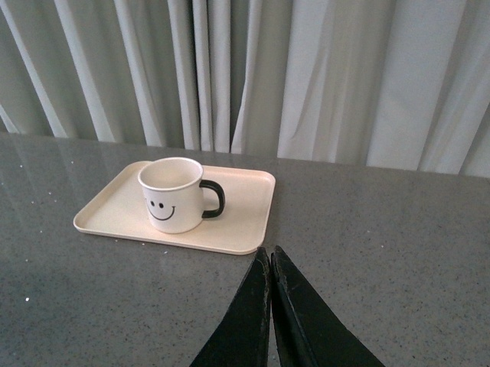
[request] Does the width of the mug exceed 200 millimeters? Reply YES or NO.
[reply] NO.
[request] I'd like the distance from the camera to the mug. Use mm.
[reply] 430 millimeters.
